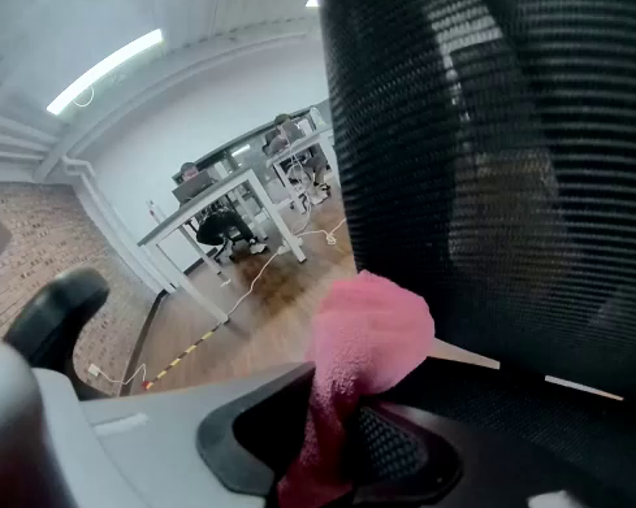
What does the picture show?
A tilted wrist-camera view of an office, with a gripper holding a pink cloth by a black mesh chair and people sitting at desks behind.
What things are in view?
Pink cloth, gripper, mesh chair, desks, people, cables, brick wall, ceiling light
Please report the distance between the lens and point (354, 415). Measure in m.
0.075
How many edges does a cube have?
A cube has twelve edges.
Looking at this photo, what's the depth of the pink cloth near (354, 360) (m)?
0.080
